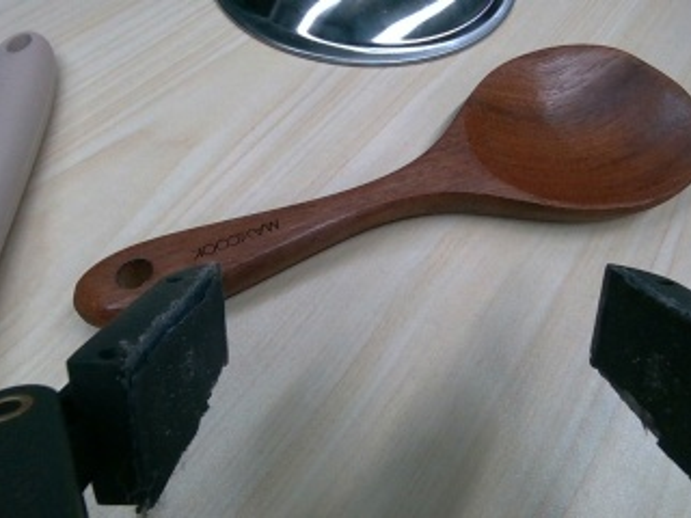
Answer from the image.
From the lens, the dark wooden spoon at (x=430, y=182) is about 15 centimeters away.
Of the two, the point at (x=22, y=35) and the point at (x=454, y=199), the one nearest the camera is the point at (x=454, y=199).
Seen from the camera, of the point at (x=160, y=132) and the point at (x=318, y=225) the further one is the point at (x=160, y=132).
